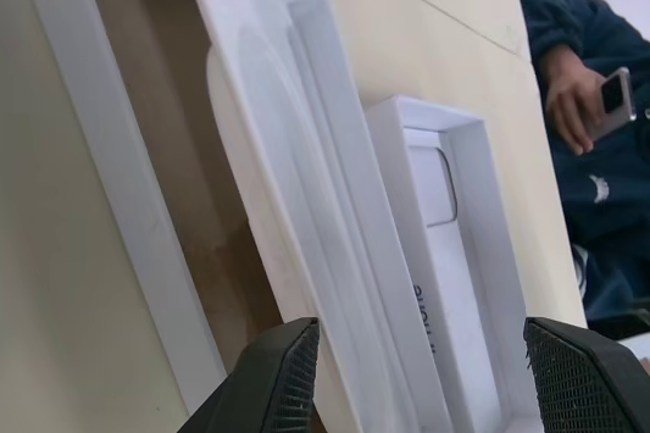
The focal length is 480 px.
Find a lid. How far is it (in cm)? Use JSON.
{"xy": [388, 367], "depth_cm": 18.5}
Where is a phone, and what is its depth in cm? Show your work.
Pixel: (616, 90)
Opposite edges: (604, 102), (636, 114)
Apparent size = sqrt((636 - 604)**2 + (114 - 102)**2) = 34 px
Physical size ~ 4.9 cm
Distance from the camera = focal length * physical size / apparent size = 480 * 4.9 / 34 = 69.2 cm
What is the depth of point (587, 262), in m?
0.846
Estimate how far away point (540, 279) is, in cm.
39.1
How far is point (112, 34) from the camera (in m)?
0.122
